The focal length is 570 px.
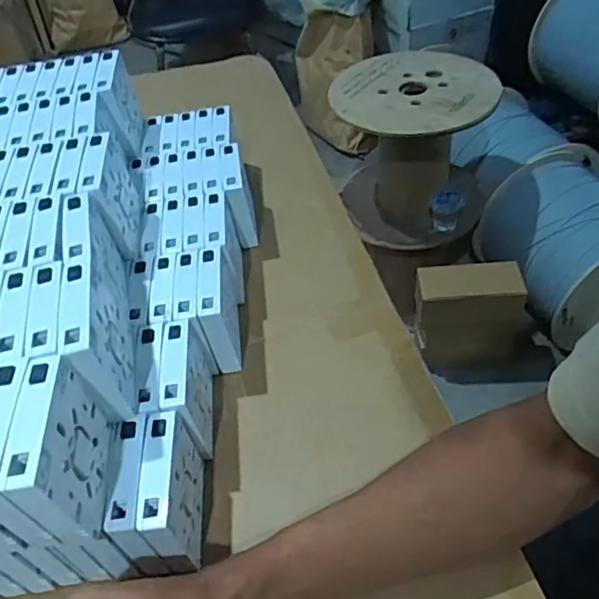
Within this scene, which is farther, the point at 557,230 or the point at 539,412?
the point at 557,230

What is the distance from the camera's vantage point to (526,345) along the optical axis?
1308 mm

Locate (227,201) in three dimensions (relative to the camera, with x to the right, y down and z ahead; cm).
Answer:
(-7.6, -10.3, 60.4)

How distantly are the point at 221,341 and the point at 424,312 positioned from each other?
0.781 m

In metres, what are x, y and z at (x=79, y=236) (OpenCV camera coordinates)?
(-0.166, -0.048, 0.432)

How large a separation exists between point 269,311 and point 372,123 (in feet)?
2.038

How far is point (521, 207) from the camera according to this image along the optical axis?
1.353 metres

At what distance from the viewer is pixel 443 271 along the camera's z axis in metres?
1.179

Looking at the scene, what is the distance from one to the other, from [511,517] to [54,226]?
15.30 inches

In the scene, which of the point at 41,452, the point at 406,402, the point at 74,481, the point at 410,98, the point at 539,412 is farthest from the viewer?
the point at 410,98

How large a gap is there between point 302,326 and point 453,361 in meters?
0.833

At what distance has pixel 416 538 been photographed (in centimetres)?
36.2

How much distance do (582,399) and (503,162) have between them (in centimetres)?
115.0

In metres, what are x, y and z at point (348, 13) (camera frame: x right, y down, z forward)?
(0.158, -0.932, 1.855)

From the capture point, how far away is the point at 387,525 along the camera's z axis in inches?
14.21

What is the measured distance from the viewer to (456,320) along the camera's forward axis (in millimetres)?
1228

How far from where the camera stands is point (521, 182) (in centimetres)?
133.3

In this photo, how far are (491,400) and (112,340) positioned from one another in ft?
3.558

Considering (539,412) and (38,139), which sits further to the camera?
(38,139)

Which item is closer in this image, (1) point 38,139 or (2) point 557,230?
(1) point 38,139

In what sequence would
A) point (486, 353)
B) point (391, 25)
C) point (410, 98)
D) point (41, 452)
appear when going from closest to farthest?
point (41, 452), point (410, 98), point (486, 353), point (391, 25)

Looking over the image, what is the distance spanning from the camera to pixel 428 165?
1.242 meters

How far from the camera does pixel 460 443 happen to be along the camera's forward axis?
38.7 cm
